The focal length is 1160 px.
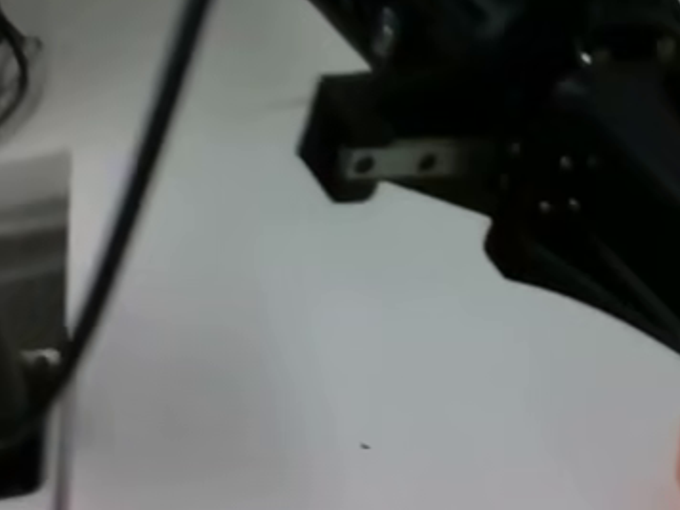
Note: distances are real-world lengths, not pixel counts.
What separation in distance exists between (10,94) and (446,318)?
39.5 cm

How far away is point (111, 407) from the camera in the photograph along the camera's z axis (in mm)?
525

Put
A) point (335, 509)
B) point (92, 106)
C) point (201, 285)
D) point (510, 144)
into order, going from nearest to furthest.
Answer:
point (510, 144) → point (335, 509) → point (201, 285) → point (92, 106)

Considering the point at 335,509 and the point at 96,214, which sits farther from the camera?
the point at 96,214

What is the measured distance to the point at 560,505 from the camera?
448 mm

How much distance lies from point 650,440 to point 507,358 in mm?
77

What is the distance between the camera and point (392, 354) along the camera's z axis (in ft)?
1.744

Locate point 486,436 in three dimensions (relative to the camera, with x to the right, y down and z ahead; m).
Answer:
(0.060, 0.075, 0.483)

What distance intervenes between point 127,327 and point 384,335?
12.7 cm

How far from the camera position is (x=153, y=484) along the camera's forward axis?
48.7 cm

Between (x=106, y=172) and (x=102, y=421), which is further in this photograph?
(x=106, y=172)

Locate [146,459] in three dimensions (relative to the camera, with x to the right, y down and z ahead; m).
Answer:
(-0.082, 0.086, 0.498)

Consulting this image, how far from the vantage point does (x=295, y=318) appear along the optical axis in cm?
56.0

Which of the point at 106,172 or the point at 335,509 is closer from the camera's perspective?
the point at 335,509

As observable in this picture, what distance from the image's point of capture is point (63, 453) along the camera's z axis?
50.5 centimetres

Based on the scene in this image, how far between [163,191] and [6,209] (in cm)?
12.8

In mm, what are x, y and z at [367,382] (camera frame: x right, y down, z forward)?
(12, 57, 518)

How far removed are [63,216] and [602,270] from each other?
511 mm

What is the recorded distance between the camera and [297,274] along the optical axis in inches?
23.11

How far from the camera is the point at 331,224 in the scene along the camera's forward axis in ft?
2.026

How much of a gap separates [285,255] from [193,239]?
0.176 ft

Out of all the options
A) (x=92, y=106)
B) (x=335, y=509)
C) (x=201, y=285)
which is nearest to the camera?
(x=335, y=509)

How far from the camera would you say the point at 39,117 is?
30.33 inches
